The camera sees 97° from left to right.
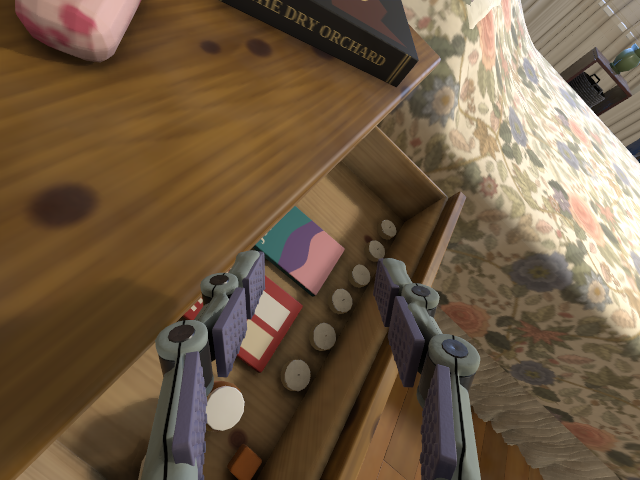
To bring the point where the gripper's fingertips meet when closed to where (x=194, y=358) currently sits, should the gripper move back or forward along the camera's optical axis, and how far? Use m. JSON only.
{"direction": "back", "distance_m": 0.056}

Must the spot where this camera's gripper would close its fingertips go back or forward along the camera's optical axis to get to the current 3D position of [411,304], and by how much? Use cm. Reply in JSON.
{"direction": "back", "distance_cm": 2.7}

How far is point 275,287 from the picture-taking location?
40.6 centimetres

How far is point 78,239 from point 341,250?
0.375 meters

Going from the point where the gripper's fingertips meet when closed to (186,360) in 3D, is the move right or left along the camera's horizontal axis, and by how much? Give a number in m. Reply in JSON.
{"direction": "left", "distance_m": 0.038}

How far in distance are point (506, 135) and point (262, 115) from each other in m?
0.794

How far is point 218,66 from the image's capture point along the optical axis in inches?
9.49

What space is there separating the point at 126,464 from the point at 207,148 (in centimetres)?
31.2

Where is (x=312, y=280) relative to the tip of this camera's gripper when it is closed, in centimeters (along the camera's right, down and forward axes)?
(-1.1, 3.8, 30.0)

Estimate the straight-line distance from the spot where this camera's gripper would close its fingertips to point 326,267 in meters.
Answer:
0.321

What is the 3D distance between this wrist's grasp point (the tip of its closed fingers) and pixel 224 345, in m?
0.054

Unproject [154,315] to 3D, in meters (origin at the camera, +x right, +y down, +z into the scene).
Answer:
(-0.087, 0.040, 0.150)

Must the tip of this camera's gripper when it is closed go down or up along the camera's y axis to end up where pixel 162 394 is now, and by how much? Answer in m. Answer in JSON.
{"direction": "down", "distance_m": 0.018}

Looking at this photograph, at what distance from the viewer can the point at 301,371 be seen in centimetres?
37.4

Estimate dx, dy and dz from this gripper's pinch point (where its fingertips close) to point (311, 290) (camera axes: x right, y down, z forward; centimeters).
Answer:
(-1.3, 5.2, 29.2)

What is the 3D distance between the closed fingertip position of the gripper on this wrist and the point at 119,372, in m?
0.105

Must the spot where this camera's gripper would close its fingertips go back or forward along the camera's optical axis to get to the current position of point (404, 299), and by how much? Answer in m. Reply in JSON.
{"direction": "back", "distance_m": 0.023}

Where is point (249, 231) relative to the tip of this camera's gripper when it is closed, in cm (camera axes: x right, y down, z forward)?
(-4.8, -3.0, 5.6)

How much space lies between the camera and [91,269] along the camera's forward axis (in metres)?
0.146

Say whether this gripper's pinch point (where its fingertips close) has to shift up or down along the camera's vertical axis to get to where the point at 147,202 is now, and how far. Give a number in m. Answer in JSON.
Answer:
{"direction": "up", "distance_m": 0.047}
